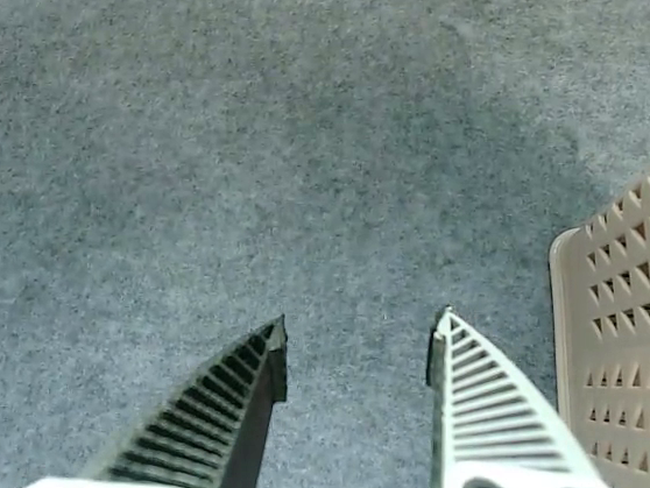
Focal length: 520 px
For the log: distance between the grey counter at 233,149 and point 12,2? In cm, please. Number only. 20.5
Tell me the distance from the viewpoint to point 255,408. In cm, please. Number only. 10.8
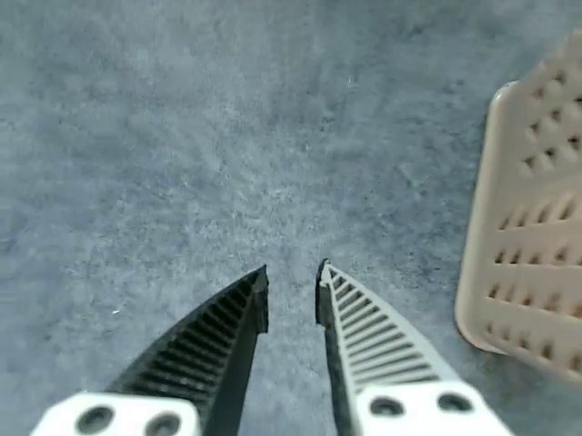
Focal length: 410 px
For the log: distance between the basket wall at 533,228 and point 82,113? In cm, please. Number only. 23.6
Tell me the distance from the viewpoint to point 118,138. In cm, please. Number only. 23.5
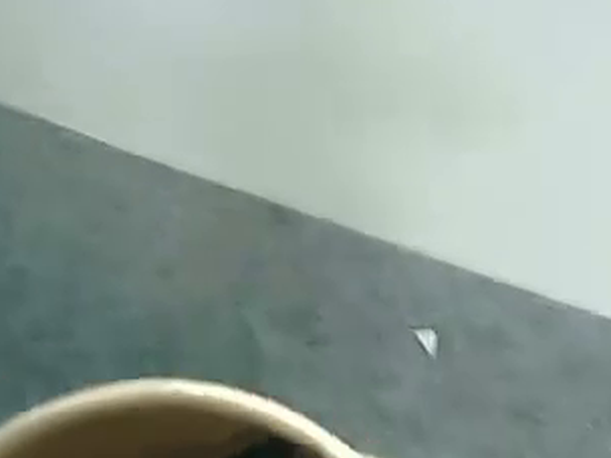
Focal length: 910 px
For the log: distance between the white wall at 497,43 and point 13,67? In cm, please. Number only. 25.5
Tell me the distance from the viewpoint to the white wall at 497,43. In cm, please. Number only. 35.1
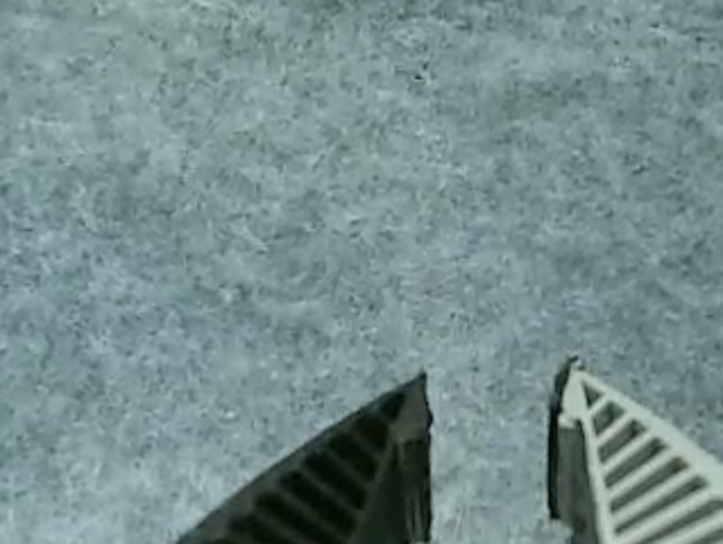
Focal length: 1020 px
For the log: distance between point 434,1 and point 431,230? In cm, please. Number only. 4.4
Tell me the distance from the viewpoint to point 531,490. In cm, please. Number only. 18.2
